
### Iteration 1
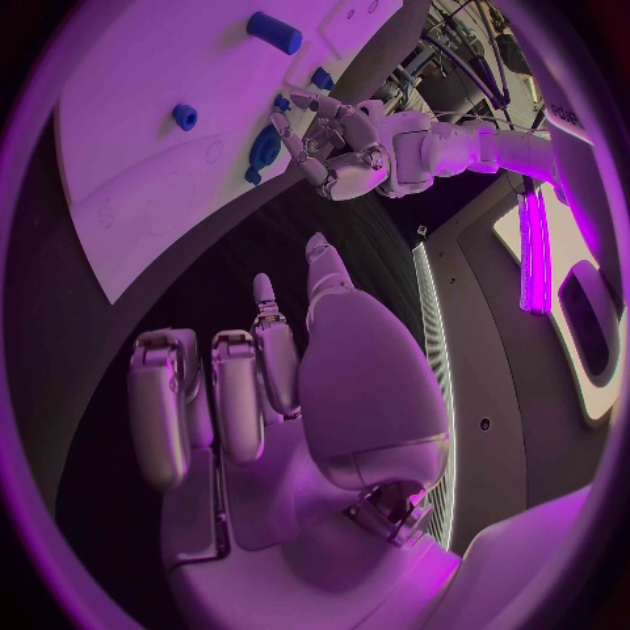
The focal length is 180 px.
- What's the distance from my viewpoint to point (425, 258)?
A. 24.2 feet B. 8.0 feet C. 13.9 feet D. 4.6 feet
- B
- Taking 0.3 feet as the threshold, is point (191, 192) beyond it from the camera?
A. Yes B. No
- A
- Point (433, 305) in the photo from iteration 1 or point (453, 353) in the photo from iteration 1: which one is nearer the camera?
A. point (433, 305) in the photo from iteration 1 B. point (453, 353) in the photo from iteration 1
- B

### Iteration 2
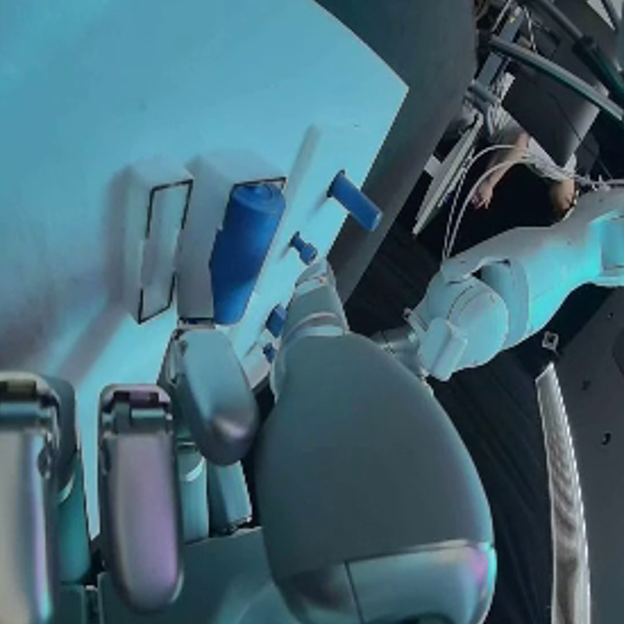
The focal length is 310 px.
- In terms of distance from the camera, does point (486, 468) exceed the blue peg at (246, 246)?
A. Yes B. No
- A
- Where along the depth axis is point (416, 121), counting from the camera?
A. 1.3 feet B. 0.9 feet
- A
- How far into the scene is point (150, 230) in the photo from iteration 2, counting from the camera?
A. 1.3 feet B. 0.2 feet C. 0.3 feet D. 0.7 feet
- C
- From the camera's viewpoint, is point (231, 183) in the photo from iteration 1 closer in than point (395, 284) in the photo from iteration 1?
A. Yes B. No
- A
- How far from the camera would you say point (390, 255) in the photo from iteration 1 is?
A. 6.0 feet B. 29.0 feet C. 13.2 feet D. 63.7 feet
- A
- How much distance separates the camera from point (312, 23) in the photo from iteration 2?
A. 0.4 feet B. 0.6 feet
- A
